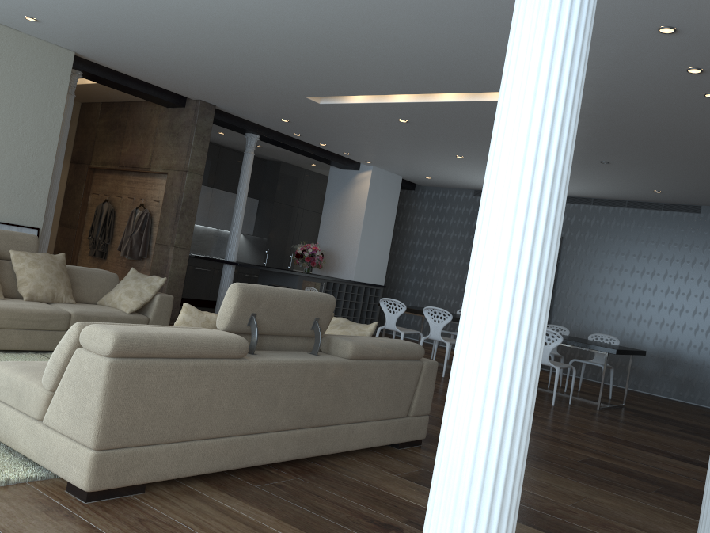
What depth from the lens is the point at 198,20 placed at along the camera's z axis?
6.03 metres

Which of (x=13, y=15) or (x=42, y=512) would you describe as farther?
(x=13, y=15)

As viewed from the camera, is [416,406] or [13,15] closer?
[416,406]

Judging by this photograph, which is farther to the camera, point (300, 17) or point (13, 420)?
point (300, 17)

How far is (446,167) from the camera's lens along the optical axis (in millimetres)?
11224

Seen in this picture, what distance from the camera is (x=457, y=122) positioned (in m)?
8.04

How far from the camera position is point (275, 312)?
3.79m

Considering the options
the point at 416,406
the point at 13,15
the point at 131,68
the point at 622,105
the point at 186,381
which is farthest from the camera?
the point at 131,68

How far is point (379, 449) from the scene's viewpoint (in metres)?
4.54

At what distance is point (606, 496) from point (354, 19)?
3.79 meters

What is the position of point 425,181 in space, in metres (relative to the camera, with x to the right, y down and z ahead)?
(1.33, -1.60, 13.19)

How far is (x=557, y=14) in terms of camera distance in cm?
136

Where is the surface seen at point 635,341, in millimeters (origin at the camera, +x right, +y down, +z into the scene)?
(4443, 1189, 11016)

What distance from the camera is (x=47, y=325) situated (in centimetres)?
574

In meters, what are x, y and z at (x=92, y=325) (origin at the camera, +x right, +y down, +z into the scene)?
(-1.11, 0.25, 2.99)

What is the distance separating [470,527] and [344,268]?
36.5 feet

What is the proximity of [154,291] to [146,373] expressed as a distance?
3698 millimetres

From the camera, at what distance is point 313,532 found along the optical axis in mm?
2951

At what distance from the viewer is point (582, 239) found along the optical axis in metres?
11.7

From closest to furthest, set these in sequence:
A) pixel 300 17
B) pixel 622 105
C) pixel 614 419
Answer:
pixel 300 17
pixel 622 105
pixel 614 419

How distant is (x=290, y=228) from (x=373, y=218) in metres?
2.30

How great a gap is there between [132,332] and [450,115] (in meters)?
5.56

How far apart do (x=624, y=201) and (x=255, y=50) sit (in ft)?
24.1
